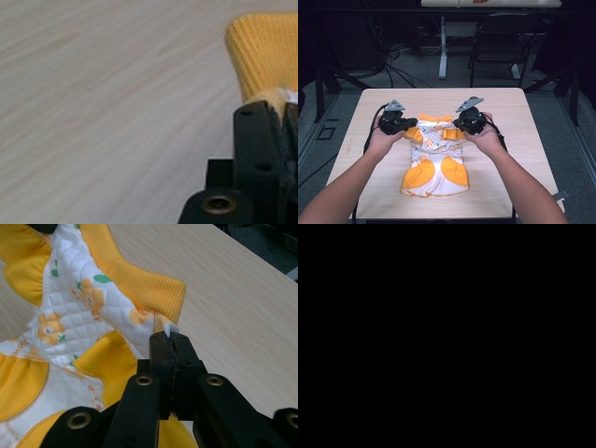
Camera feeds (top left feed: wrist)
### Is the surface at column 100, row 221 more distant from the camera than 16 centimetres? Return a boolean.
True

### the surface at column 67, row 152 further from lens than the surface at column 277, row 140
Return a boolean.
True

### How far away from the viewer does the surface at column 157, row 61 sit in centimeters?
~30.9 centimetres

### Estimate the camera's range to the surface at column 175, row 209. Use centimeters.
~24.3 centimetres

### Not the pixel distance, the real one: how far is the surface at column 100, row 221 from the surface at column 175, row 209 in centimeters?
~4.1 centimetres

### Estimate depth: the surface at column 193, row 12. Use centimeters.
~33.5 centimetres

